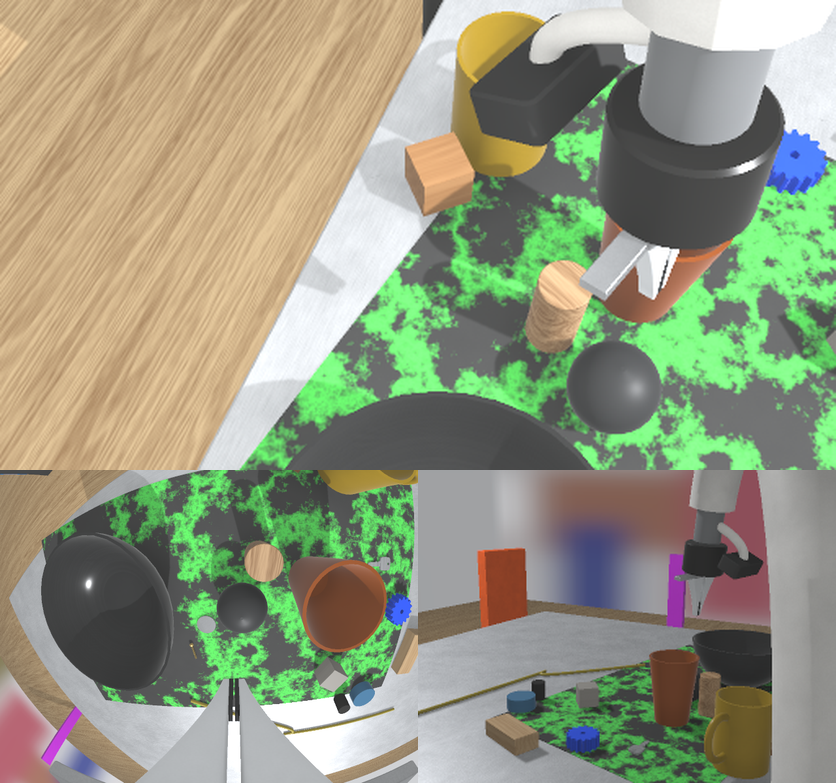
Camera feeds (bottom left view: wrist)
* **depth to the key at 381,563:** 177mm
* **lens-to-bolt at 193,650 distance:** 285mm
* **the cylinder at 263,561 vs the bowl at 108,610 nearer camera:** the cylinder
* **the key at 381,563 distance from pixel 167,717:** 471mm
* **the cube at 330,674 depth estimate:** 233mm
* **depth at pixel 386,732:** 338mm
* **3D distance between the cup at 338,601 and the coin at 206,624:** 167mm
* **the coin at 206,624 minus pixel 229,539 depth:** 53mm
